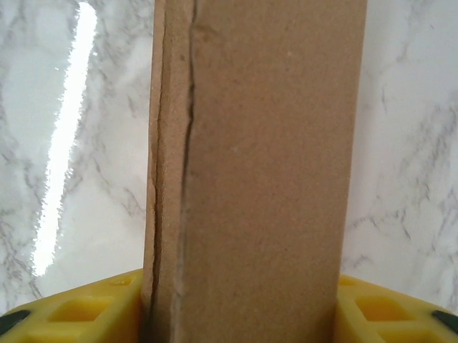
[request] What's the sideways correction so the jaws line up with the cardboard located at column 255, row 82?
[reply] The side-to-side move that centers the gripper on the cardboard located at column 255, row 82 is 0.005 m right.
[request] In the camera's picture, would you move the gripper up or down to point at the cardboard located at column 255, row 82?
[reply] For pointing at the cardboard located at column 255, row 82, the required shift in the wrist image is up.
